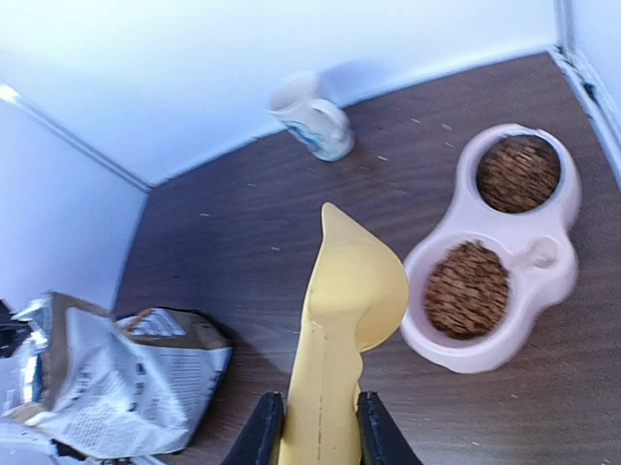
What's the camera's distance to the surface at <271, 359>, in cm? 44.6 centimetres
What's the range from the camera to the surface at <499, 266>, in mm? 305 millimetres
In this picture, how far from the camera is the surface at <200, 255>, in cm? 64.6 centimetres
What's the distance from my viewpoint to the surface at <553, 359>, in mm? 259 millimetres
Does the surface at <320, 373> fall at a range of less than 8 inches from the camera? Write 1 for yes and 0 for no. 1
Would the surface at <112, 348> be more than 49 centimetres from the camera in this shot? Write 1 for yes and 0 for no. 0
